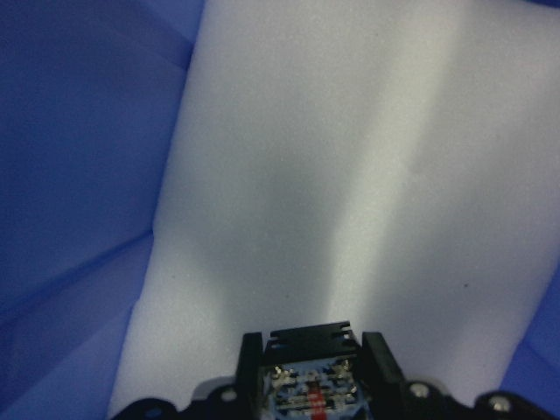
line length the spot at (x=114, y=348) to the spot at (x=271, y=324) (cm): 7
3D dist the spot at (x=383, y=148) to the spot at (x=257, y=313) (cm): 9
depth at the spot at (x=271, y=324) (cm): 19
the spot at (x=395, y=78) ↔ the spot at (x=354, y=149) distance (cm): 3
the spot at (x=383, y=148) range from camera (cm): 18
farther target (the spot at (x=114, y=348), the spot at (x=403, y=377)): spot at (x=114, y=348)
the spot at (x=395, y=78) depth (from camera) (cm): 17
